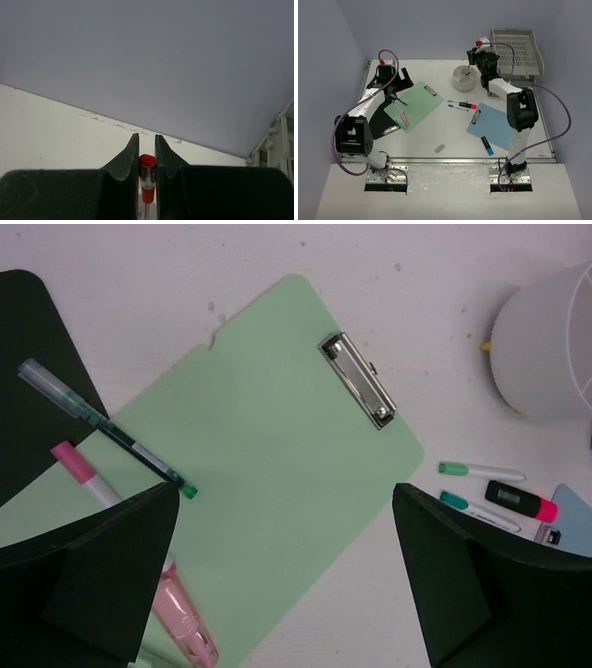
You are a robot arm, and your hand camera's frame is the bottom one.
1. How far do I need to slide sideways to line up with the green clipboard near (268, 409) (centimeters)? Answer in a sentence.
My estimate is 1.9 cm to the left.
2. How much lateral travel brings the tool tip in line with the pink highlighter near (176, 603) (centimeters)? Tell me briefly.
8.6 cm to the left, approximately.
3. Depth estimate for the green pen near (106, 429), please. Measure in centimeters. Tell me briefly.
Maybe 25.1 cm.
4. Whether the green pen near (106, 429) is to the gripper's right.
no
5. How far ahead of your fingertips is the green clipboard near (268, 409), counting only the way the gripper faces (centimeters)? Tell me briefly.
The green clipboard near (268, 409): 13.6 cm.
